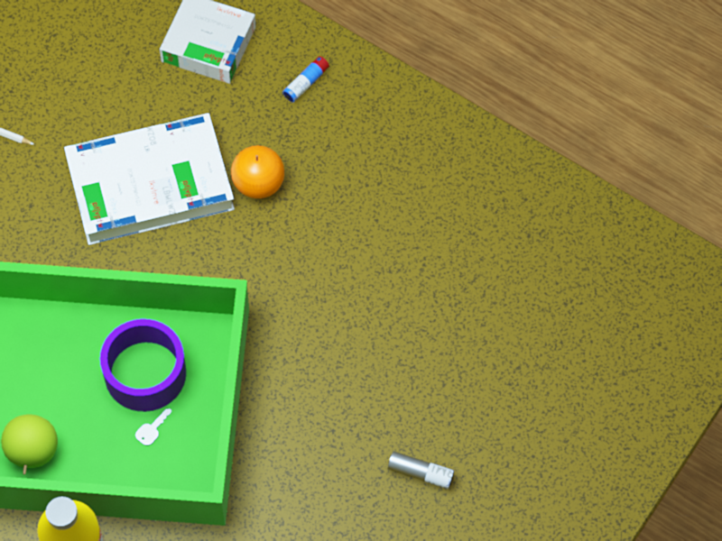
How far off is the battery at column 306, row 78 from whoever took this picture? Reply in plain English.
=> Depth: 2.39 metres.
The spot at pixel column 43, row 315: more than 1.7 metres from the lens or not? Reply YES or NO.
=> YES
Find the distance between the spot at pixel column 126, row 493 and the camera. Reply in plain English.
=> The camera is 2.10 metres from the spot at pixel column 126, row 493.
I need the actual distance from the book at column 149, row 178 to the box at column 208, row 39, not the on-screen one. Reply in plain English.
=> I get 0.20 metres.
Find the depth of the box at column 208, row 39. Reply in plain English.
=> I'd say 2.40 metres.
